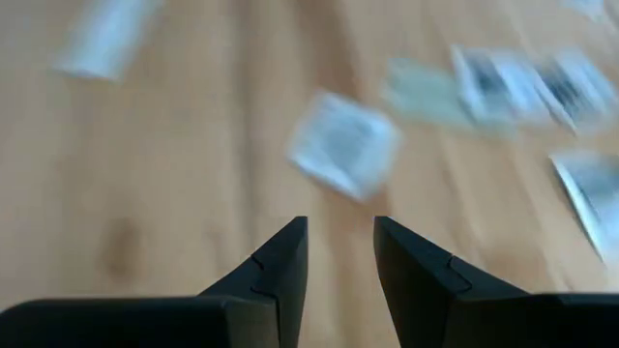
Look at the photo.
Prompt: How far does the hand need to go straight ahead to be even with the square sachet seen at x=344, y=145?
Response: Measured along the approach axis, the fingertips are short of the square sachet seen at x=344, y=145 by 98 millimeters.

